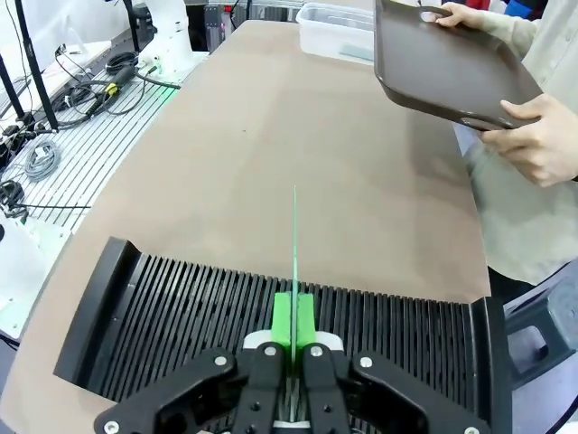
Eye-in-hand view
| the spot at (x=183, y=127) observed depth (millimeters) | 556 |
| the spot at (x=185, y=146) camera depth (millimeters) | 522 |
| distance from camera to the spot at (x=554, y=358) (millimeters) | 841 |
